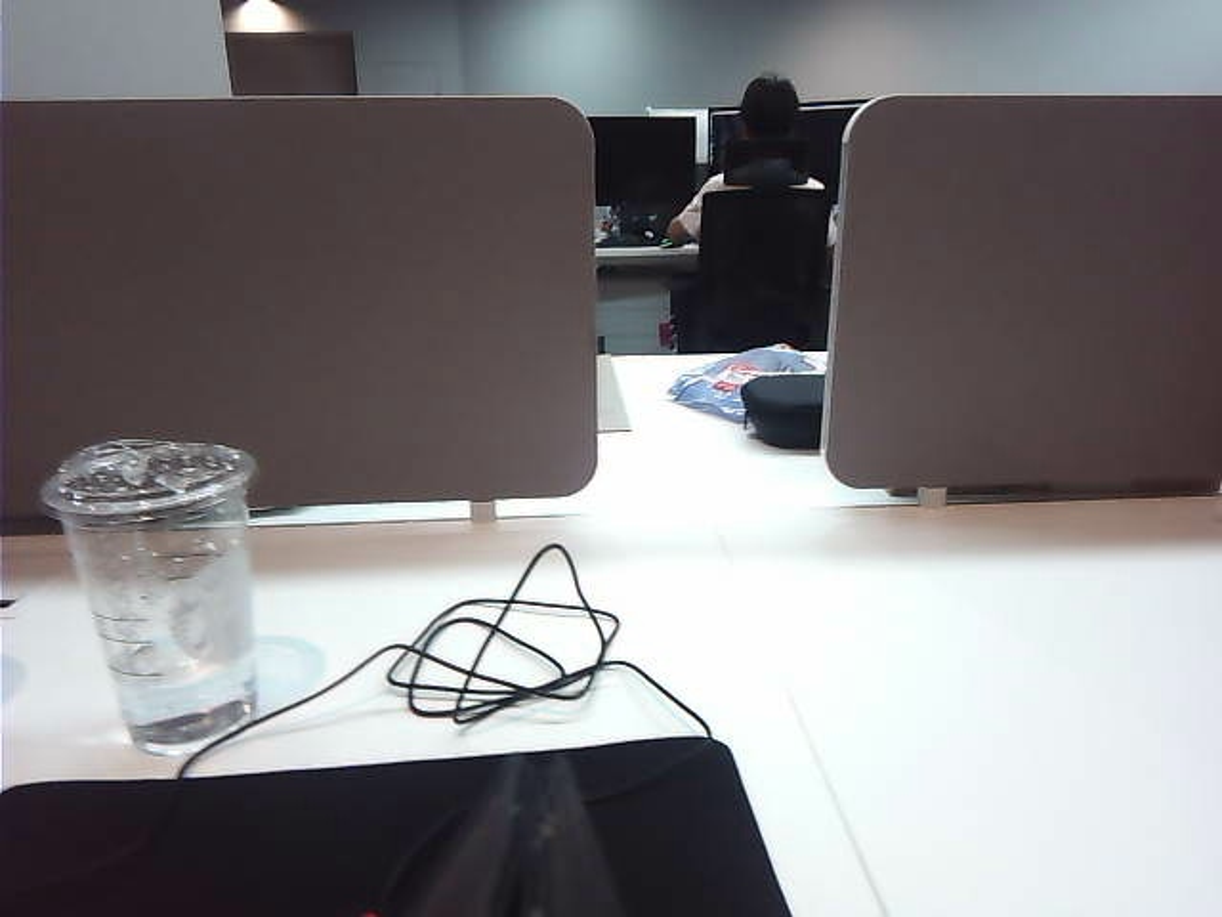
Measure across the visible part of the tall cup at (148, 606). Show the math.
Real size ≈ 16.4 cm
Endpoints: (147, 440), (150, 751)
Size in the image = √((150 − 147)² + (751 − 440)²) = 311 px
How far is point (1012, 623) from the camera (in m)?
0.586
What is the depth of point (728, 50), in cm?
444.8
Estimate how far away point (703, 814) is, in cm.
40.0
